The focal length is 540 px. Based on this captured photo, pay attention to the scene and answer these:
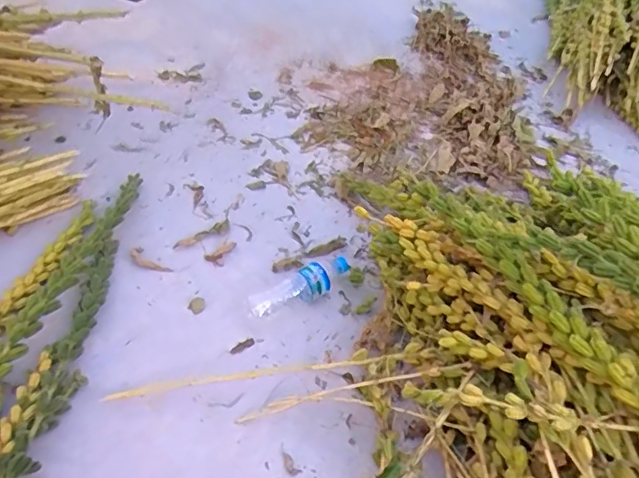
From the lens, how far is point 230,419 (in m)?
0.826

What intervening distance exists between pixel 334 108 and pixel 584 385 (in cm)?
99.9

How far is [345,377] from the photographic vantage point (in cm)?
89.5

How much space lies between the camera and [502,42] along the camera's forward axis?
6.198 ft

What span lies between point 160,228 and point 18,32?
483mm

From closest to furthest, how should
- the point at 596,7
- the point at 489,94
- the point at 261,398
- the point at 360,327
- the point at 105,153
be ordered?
the point at 261,398 < the point at 360,327 < the point at 105,153 < the point at 489,94 < the point at 596,7

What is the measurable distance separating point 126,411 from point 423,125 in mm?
1023

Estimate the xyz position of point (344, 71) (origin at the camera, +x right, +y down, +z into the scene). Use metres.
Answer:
(0.076, -0.514, 1.669)

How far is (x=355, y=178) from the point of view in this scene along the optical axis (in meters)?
1.224

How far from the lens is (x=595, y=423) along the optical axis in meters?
0.644

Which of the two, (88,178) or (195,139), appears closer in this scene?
(88,178)

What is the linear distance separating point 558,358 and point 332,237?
0.525 m

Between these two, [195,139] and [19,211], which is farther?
[195,139]

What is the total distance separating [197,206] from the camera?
1156 mm

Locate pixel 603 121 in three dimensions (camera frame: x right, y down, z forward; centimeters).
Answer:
(80.3, -33.1, 153.5)

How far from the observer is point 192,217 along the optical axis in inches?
44.56

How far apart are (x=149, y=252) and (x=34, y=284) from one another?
0.678 feet

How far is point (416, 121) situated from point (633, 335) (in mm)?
883

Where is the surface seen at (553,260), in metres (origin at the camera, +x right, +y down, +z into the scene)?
(0.330, 0.030, 0.769)

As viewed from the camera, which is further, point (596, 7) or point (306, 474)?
point (596, 7)

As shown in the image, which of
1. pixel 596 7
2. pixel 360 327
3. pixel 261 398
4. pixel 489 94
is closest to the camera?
pixel 261 398

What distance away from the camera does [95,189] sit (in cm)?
116.5

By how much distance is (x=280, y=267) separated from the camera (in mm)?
1058
